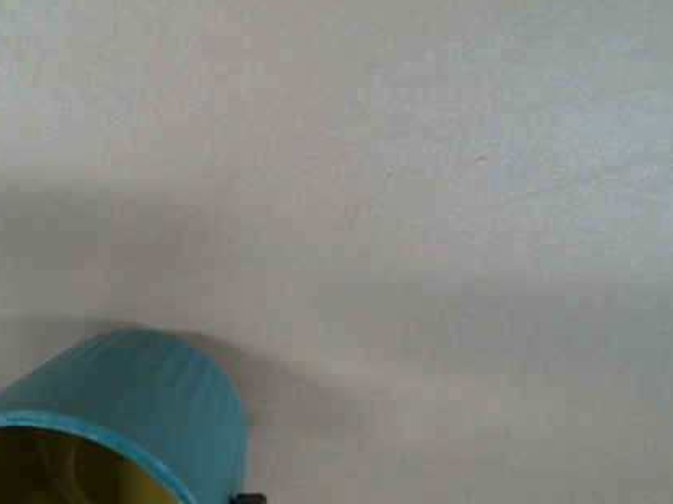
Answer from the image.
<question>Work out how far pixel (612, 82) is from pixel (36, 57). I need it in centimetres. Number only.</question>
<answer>19</answer>
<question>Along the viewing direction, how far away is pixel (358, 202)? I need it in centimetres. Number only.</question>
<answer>22</answer>
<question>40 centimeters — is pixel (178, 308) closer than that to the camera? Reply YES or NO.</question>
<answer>YES</answer>
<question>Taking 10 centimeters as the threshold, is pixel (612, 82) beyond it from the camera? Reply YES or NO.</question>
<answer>YES</answer>
